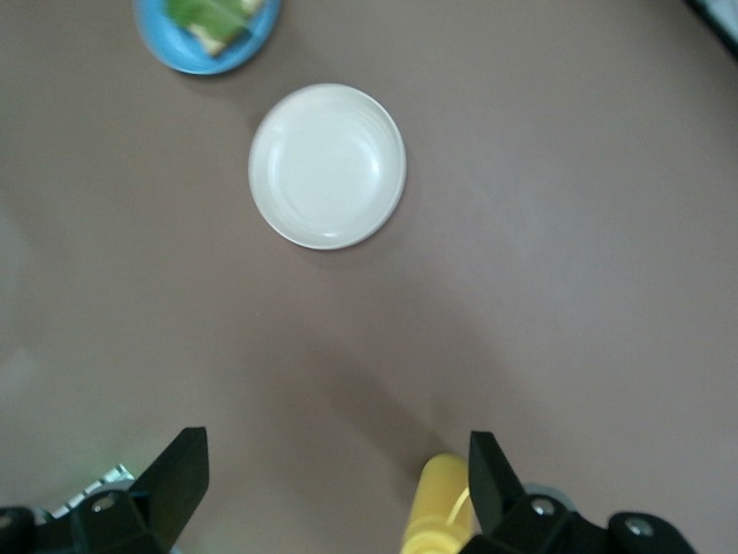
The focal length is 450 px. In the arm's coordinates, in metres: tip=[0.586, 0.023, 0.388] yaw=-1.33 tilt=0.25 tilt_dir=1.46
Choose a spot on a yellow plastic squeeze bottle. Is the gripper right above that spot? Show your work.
Yellow plastic squeeze bottle: at (439, 525)
Where the gripper would land: (434, 317)
Error right in the picture ≈ 0.018 m
Error up in the picture ≈ -0.171 m
Picture right, in the arm's axes = (cos(yaw), sin(yaw)) = (cos(-1.33), sin(-1.33)) = (0.238, -0.971)
Picture up, in the arm's axes = (-sin(yaw), cos(yaw)) = (0.971, 0.238)
Move = error right × picture right + error up × picture up = 0.018 × (0.238, -0.971) + (-0.171) × (0.971, 0.238) = (-0.162, -0.058) m
New position = tip + move = (0.586, 0.023) + (-0.162, -0.058) = (0.424, -0.035) m
Length of the move = √((-0.162)² + (-0.058)²) = 0.172 m
Lined up (within 0.02 m)? 0.172 ≥ 0.02, so no
